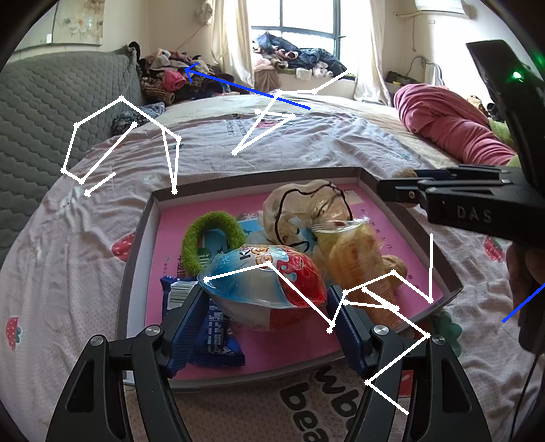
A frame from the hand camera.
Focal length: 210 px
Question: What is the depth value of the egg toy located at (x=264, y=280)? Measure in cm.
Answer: Around 10.0cm.

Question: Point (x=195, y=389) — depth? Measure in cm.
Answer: Around 9.6cm.

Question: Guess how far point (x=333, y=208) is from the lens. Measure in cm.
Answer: Around 17.4cm.

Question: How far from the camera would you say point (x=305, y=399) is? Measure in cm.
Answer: Around 11.5cm.

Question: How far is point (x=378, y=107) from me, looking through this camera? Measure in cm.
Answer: Around 107.0cm.

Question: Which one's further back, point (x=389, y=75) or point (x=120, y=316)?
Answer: Point (x=389, y=75).

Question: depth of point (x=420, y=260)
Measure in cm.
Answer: Around 19.3cm.

